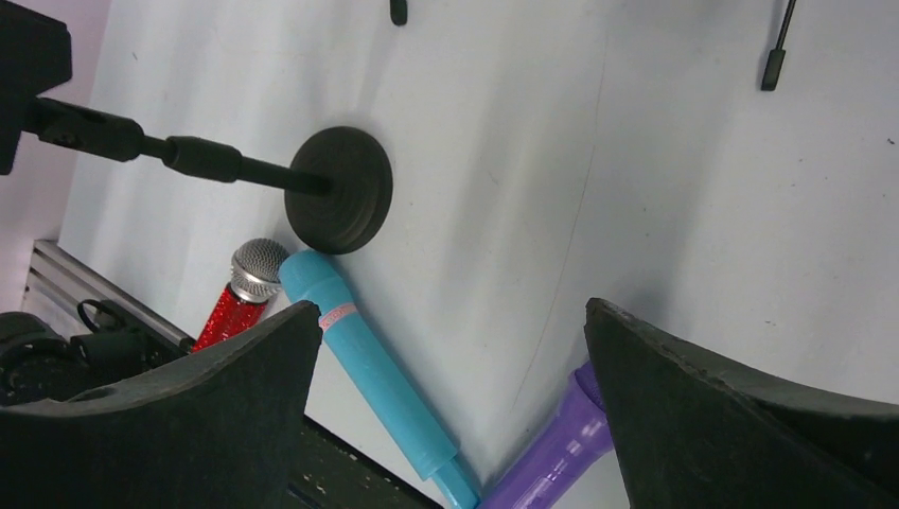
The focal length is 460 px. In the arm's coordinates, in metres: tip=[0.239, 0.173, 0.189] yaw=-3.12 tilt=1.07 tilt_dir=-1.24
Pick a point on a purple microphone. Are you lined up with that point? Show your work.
Purple microphone: at (551, 456)
Going straight down, the gripper lands at: (578, 306)
Offset right in the picture ≈ -0.010 m
Offset up in the picture ≈ -0.089 m
Picture right, in the arm's axes = (cos(yaw), sin(yaw)) = (cos(-3.12), sin(-3.12)) = (-1.000, -0.022)
Picture up, in the arm's axes = (-sin(yaw), cos(yaw)) = (0.022, -1.000)
Move = offset right * picture right + offset up * picture up = -0.010 * (-1.000, -0.022) + (-0.089) * (0.022, -1.000) = (0.008, 0.089) m
Goal = tip + move = (0.239, 0.173) + (0.008, 0.089) = (0.247, 0.262) m
Length of the move = sqrt(0.008^2 + 0.089^2) = 0.089 m
Lined up (within 0.02 m)? 0.089 >= 0.02, so no
